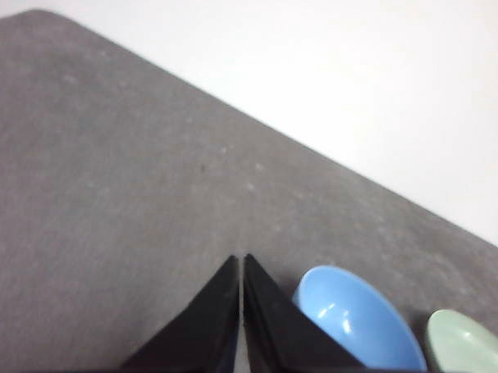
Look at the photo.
What's the fingertip-to-target distance if the target is the blue bowl at <355, 317>?
[a] 3.6 inches
[b] 12.3 inches
[c] 1.9 inches
[d] 6.6 inches
b
